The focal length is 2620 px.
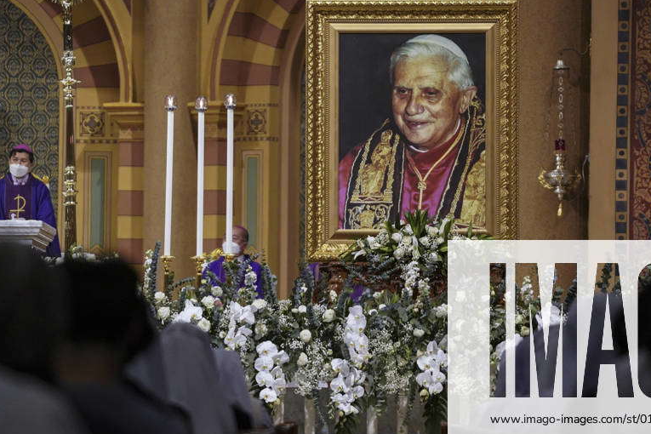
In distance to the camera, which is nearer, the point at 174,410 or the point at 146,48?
the point at 174,410

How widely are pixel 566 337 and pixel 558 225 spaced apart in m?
12.0

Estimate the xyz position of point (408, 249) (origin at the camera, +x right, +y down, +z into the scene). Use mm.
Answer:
(391, 155, 12410)

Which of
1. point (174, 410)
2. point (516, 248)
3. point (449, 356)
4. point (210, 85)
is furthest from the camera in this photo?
point (210, 85)

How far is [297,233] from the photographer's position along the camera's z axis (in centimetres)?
2340

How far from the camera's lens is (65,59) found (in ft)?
59.7

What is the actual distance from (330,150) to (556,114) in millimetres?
1858

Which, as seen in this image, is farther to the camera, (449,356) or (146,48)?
(146,48)

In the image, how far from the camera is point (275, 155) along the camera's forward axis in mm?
23071

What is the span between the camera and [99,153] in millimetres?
23344

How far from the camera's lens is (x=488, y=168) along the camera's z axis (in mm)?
19532

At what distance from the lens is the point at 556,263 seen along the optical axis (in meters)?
19.5

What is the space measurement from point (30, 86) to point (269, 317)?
12.9m

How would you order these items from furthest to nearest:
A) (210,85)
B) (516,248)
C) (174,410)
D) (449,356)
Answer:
(210,85) > (516,248) > (449,356) > (174,410)

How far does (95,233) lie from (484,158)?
4.99 m

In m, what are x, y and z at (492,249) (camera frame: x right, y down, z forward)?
(0.85, 0.17, 13.35)

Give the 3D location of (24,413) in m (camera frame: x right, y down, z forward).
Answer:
(-0.42, 0.28, 3.68)

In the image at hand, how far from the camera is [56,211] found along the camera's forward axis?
77.5 ft

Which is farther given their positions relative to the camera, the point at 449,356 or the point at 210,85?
the point at 210,85

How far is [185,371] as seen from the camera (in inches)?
259

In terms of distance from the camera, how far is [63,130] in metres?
23.4

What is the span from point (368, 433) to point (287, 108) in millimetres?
12520

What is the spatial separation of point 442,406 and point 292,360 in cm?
72
